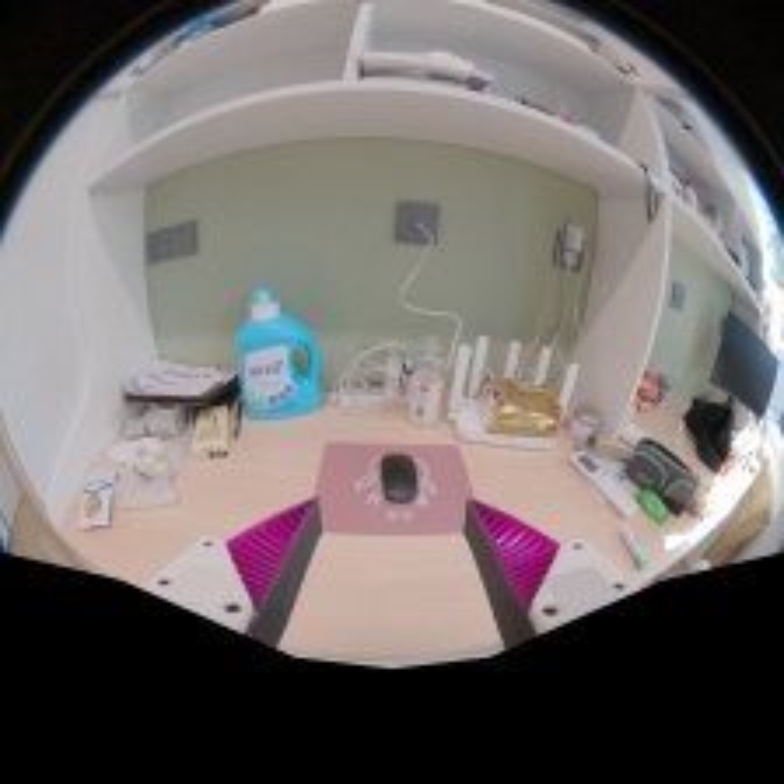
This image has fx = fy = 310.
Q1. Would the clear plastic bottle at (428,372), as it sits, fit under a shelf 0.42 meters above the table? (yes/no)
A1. yes

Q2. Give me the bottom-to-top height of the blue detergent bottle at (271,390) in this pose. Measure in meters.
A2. Its top is 0.260 meters up.

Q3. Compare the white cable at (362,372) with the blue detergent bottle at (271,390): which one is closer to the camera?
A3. The blue detergent bottle is the nearer one.

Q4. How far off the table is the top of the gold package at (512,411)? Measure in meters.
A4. It reaches 0.111 meters.

